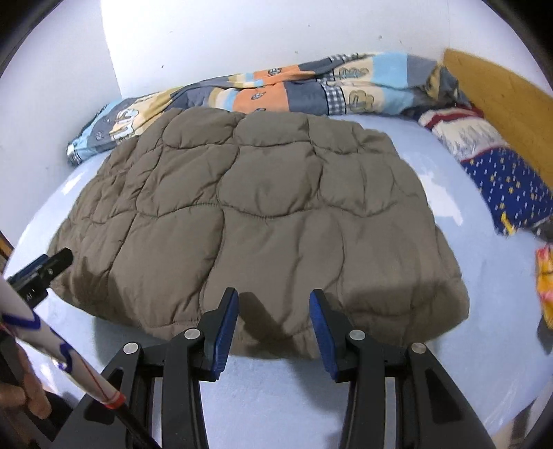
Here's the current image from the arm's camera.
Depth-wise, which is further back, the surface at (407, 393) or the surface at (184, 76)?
the surface at (184, 76)
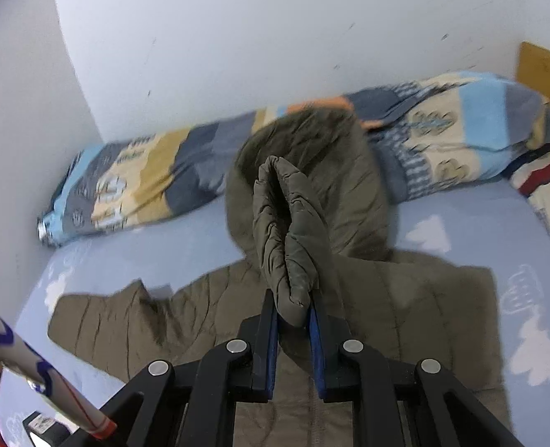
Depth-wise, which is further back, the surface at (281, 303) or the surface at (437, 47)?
the surface at (437, 47)
